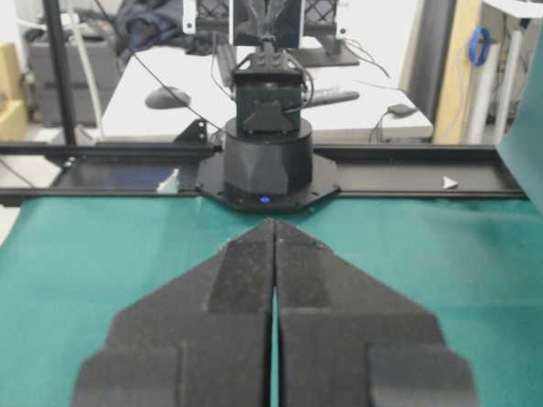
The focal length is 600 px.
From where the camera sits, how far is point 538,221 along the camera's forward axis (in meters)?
0.77

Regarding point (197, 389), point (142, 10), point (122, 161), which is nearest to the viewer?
point (197, 389)

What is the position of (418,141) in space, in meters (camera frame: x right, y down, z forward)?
(0.293, -0.125, 1.194)

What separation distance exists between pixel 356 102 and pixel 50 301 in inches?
32.67

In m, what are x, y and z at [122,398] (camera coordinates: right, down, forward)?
(-0.019, 0.025, 0.077)

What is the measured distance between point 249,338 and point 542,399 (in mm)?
500

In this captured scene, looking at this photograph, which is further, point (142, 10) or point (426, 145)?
point (142, 10)

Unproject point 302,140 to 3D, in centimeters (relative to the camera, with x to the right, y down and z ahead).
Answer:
(4.0, -8.0, 76.0)

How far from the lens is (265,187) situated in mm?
772

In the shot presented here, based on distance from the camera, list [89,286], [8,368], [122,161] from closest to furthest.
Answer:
[8,368] < [89,286] < [122,161]

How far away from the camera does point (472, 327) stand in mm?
588

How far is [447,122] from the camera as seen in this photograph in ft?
5.53

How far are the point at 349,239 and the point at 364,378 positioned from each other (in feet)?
2.14

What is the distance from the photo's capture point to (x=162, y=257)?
0.68 m

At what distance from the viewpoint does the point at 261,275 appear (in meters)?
0.12

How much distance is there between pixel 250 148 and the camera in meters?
0.74

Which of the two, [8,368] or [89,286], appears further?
[89,286]

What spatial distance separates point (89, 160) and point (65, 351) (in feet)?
1.38

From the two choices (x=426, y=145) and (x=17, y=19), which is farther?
(x=17, y=19)

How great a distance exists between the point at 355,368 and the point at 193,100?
1168 mm

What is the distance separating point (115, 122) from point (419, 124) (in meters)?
0.58

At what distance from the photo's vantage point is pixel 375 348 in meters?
0.08

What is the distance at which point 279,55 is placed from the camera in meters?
0.71
